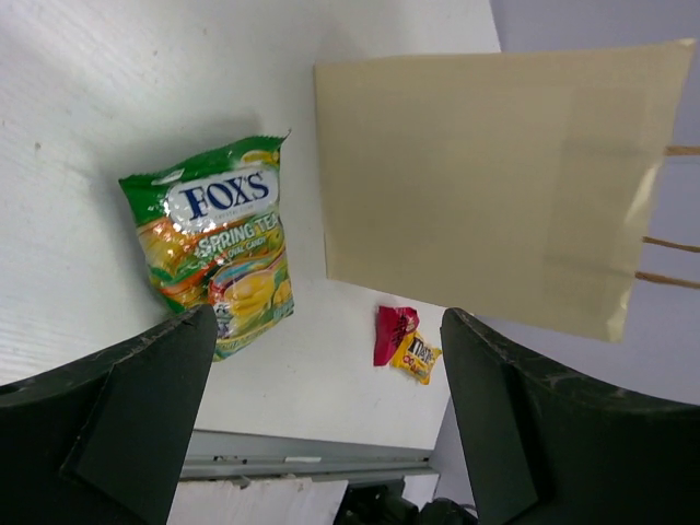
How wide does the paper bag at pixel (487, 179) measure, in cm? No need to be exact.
approx. 26 cm

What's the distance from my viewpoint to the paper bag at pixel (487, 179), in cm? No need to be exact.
approx. 31 cm

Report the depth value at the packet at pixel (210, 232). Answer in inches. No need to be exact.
approx. 11 in

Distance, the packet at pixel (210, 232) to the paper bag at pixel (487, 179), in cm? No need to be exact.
approx. 20 cm

